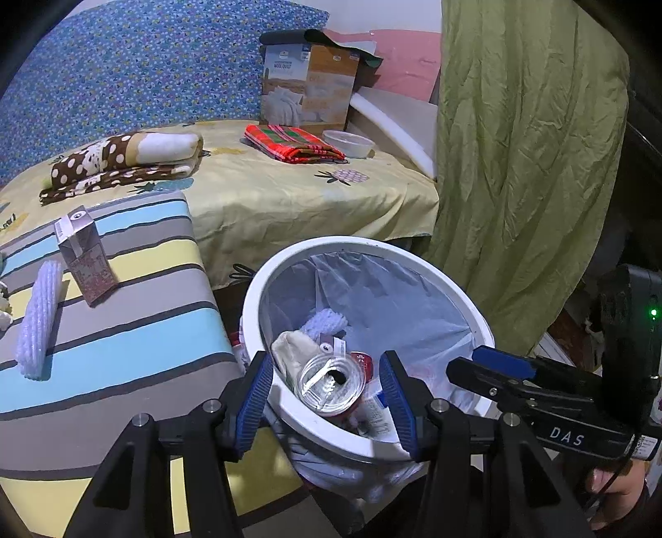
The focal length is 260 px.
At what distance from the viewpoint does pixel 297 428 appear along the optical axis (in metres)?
0.137

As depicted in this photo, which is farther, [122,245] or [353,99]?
[353,99]

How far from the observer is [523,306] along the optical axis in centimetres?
82.4

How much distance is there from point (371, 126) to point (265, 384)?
4.174 feet

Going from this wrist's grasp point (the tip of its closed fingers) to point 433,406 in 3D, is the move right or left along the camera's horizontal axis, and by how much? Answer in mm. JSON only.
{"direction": "right", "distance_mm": 36}

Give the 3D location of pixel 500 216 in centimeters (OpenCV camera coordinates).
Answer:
(58.6, -24.8, 69.3)

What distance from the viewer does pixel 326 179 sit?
656 millimetres

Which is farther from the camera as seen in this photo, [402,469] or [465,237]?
[465,237]

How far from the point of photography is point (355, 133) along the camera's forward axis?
1.135 metres

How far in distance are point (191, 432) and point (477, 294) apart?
99.0 cm

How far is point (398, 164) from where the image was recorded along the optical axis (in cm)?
97.5

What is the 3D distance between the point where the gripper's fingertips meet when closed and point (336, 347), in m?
0.165

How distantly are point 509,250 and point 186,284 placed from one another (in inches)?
35.52

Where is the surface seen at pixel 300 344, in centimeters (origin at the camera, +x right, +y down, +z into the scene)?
(-2.8, 5.4, 25.1)

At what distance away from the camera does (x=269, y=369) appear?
0.369 ft

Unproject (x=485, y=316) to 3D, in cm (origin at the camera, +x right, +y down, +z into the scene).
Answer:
(64.1, 10.9, 88.9)

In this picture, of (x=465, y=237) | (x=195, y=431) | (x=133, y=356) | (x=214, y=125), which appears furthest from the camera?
(x=214, y=125)

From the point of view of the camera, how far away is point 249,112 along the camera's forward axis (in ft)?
3.682

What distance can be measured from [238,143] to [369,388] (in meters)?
0.944

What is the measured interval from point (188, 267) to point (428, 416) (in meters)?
0.226

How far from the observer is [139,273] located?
0.191 metres

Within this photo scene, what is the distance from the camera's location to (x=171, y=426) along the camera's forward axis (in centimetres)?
6.5

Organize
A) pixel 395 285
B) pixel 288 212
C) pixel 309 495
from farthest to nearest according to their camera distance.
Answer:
pixel 288 212, pixel 395 285, pixel 309 495

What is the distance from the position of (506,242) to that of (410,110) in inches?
26.83

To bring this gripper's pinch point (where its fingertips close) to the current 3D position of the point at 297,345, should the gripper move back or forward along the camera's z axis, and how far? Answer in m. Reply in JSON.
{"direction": "forward", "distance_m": 0.119}

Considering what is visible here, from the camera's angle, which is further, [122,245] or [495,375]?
[122,245]

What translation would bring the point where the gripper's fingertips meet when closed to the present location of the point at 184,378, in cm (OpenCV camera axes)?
(-9.4, 2.3, 1.1)
